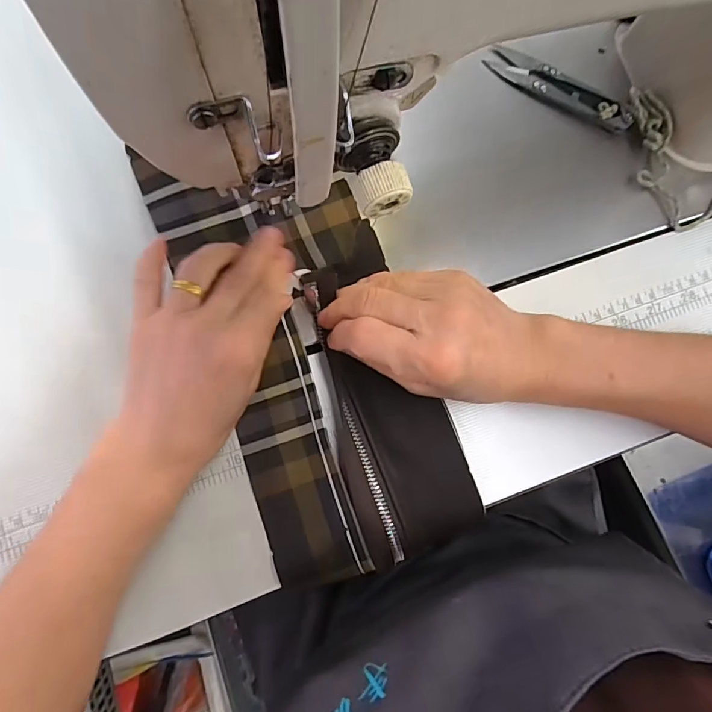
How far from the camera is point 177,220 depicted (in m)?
0.275

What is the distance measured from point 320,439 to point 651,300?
0.747ft

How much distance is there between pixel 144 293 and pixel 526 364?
0.660ft

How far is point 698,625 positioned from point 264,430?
223 mm

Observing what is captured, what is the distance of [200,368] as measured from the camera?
220 mm

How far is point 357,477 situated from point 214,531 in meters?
0.086

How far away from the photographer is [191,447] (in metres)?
0.226

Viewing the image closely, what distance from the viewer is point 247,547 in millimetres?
262

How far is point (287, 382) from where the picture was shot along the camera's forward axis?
0.273m

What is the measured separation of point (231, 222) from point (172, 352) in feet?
0.327

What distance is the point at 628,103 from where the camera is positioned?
303 millimetres

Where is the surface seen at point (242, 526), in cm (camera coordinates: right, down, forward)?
(-6.4, 9.7, 26.3)

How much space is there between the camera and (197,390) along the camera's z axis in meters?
0.222

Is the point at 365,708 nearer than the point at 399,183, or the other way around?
the point at 399,183

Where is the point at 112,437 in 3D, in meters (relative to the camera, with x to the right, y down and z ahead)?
(-0.119, 0.040, 0.227)

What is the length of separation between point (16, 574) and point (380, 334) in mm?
200

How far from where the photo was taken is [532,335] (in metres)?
0.248

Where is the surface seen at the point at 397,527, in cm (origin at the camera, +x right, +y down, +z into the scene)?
(2.4, 9.8, 26.5)

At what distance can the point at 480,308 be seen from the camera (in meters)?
0.228

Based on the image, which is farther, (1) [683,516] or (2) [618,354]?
(1) [683,516]

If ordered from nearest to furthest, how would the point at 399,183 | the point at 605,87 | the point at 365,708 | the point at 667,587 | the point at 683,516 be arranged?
the point at 399,183 < the point at 365,708 < the point at 667,587 < the point at 605,87 < the point at 683,516

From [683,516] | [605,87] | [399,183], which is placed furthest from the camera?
[683,516]
